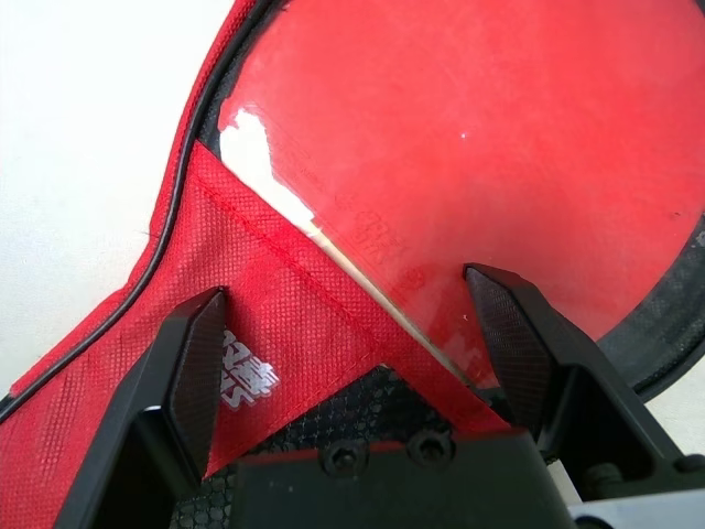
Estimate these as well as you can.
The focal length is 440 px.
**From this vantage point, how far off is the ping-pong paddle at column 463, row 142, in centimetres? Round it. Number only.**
14

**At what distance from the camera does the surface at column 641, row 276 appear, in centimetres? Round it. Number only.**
14

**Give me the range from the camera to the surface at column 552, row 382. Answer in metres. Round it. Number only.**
0.09

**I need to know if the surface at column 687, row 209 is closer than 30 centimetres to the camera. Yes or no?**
yes

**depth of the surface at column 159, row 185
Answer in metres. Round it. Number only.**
0.14

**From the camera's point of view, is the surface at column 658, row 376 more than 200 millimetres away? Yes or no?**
no

